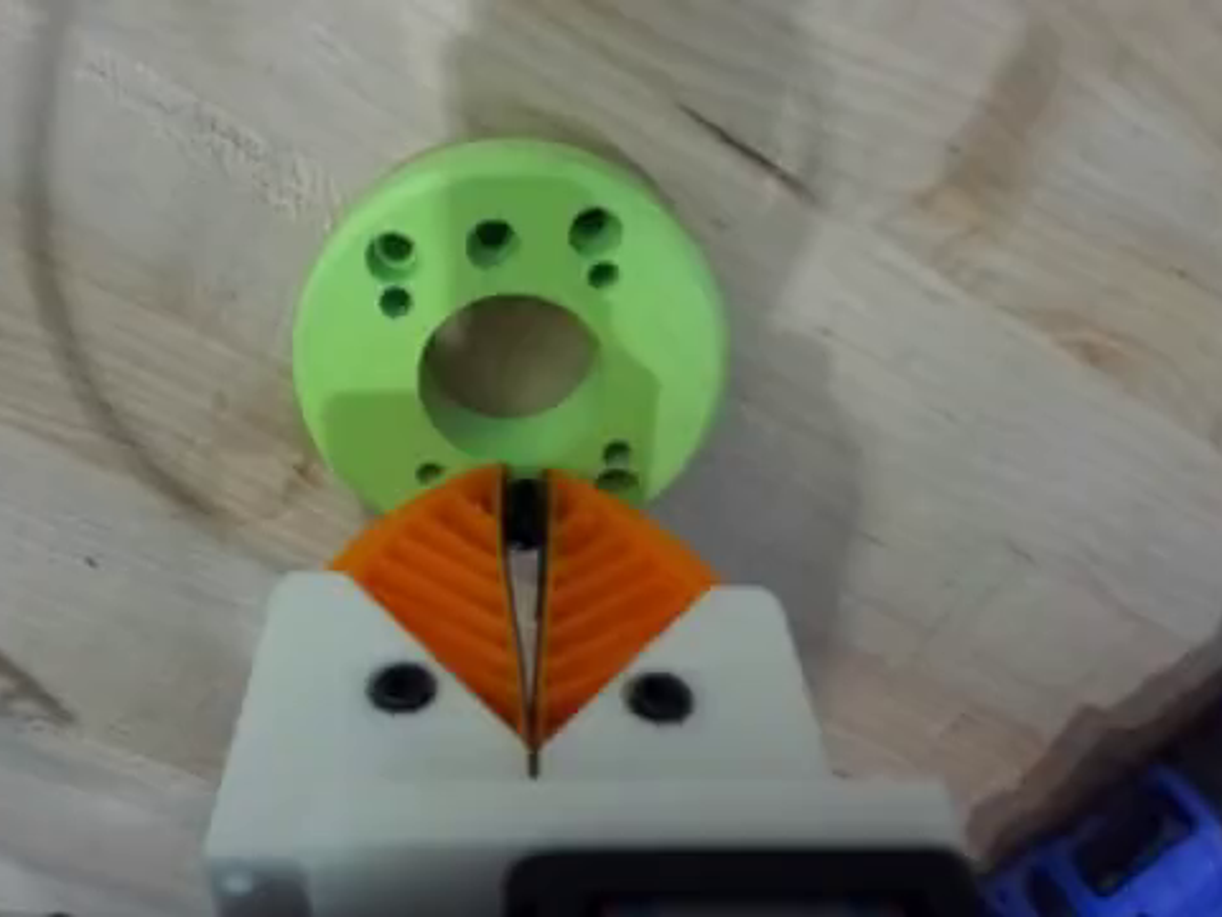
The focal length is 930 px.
Which one is closer up, the small black screw located at (x=658, y=691) or the green disc located at (x=505, y=217)? The small black screw.
For a 5 cm opening, is the green disc located at (x=505, y=217) narrow enough? Return a boolean. false
